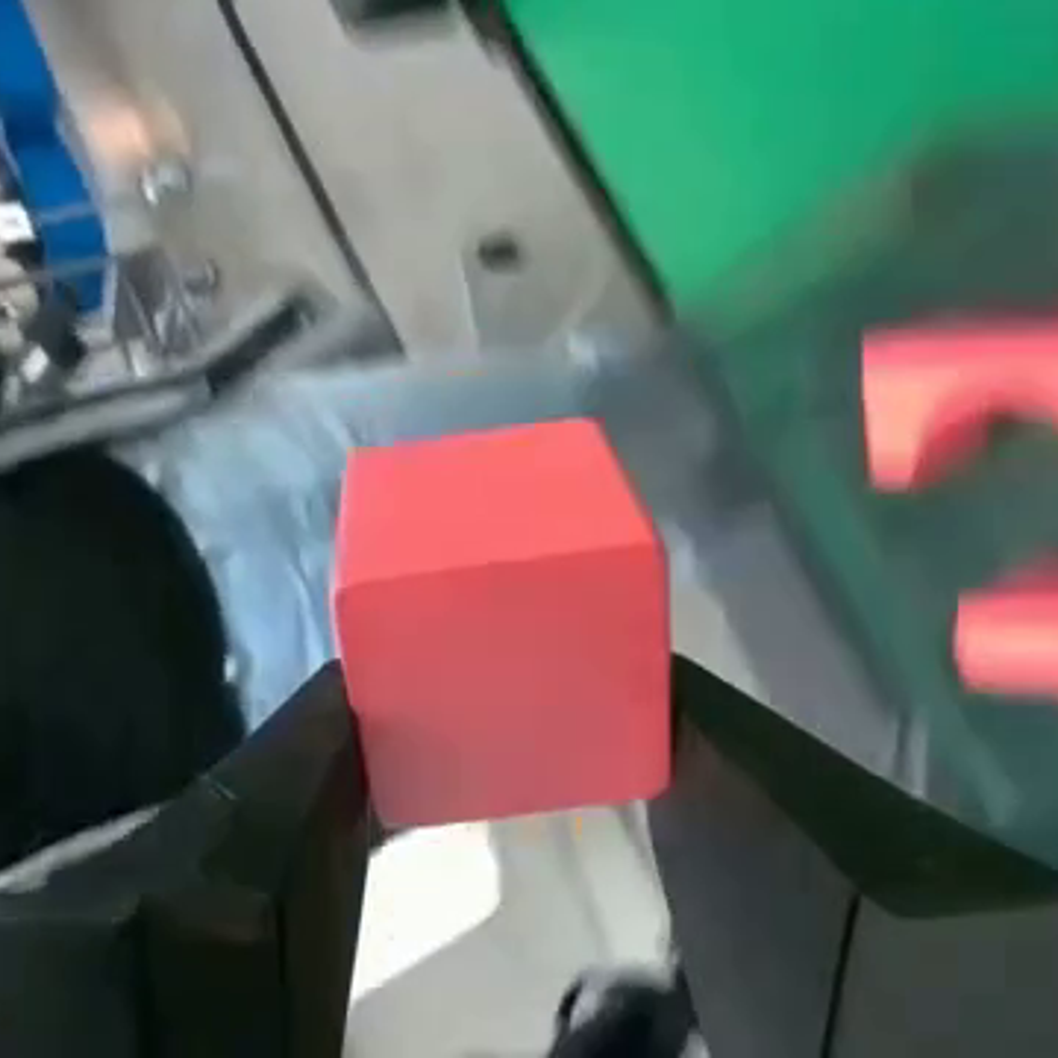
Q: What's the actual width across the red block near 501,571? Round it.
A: ~3 centimetres
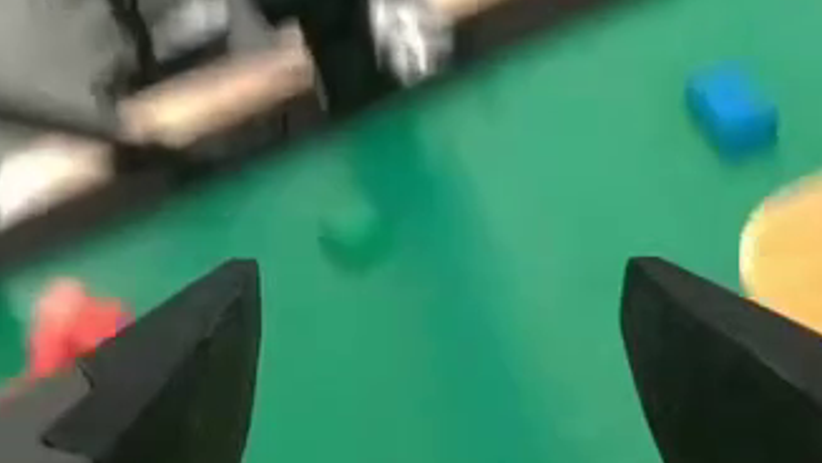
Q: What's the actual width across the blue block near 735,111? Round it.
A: ~4 centimetres
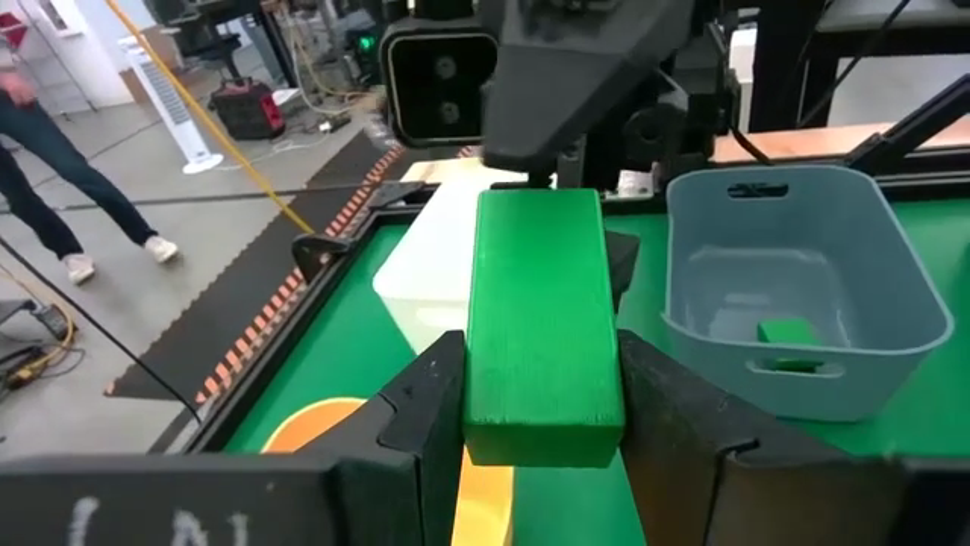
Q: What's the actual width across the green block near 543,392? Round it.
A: ~3 centimetres
